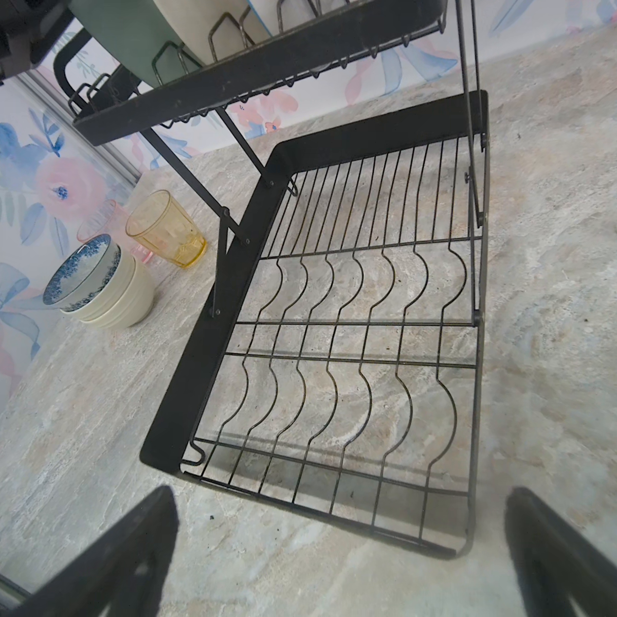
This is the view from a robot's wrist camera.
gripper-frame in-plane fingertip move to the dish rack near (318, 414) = 19mm to the left and 151mm down
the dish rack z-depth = 338mm
